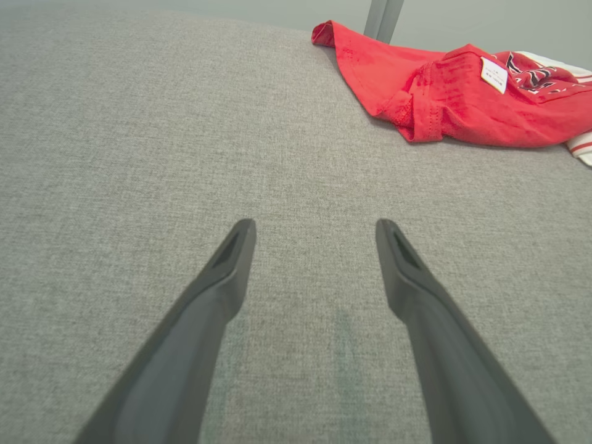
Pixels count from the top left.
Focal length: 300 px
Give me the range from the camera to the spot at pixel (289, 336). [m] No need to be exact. Approximately 0.13 m.
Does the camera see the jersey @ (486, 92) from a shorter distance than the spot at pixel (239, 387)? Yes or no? No.
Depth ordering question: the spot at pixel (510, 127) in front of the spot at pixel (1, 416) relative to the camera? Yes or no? No.
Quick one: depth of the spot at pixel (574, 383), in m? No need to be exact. Approximately 0.14 m.
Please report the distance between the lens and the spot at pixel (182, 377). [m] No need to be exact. Approximately 0.06 m.
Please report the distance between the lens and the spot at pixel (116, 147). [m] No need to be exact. Approximately 0.18 m.
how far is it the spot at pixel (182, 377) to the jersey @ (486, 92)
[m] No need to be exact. Approximately 0.27 m.
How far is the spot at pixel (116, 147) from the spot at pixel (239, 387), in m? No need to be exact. Approximately 0.15 m.
